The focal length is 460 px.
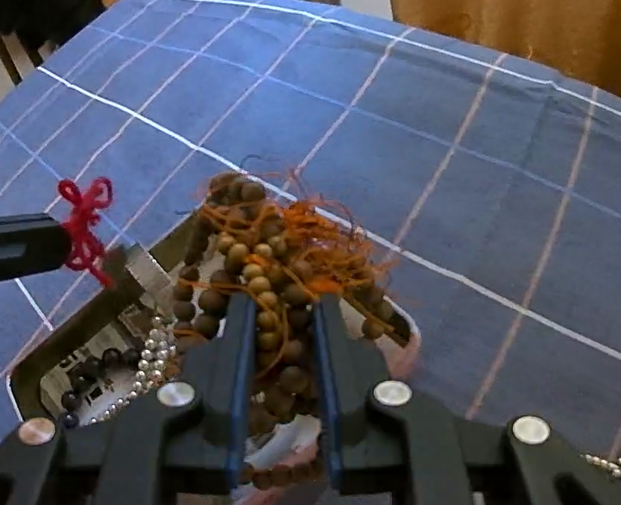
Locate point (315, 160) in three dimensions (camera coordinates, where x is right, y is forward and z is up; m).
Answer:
(0.004, 0.329, 0.067)

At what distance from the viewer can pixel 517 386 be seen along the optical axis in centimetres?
22.6

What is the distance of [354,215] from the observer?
30.0 centimetres

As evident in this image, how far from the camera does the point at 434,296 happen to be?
0.262 m

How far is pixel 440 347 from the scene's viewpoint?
247mm

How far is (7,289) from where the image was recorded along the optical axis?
0.322 metres

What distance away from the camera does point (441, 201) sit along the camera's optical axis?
292 millimetres

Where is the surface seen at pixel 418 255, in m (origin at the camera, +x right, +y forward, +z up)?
(0.066, 0.277, -0.003)

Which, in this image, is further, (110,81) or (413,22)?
(413,22)

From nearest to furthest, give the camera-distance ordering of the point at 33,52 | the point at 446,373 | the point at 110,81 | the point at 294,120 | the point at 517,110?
the point at 446,373
the point at 517,110
the point at 294,120
the point at 110,81
the point at 33,52

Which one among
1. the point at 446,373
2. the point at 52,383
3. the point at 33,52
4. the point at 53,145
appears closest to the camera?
the point at 446,373

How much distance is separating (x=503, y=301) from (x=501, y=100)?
162 mm

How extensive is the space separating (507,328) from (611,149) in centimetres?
16.2

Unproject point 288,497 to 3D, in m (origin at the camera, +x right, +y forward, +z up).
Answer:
(-0.010, 0.220, -0.132)

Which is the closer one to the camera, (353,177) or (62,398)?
(62,398)

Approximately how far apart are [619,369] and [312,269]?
0.675 ft

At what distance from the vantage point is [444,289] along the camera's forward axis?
0.263 metres

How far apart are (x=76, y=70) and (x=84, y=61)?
0.017 metres

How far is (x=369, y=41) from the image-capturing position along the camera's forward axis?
1.237 ft

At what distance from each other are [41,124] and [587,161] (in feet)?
1.725

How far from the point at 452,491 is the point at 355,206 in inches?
9.96

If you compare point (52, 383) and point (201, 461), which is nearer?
point (201, 461)

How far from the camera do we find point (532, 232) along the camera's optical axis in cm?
26.7
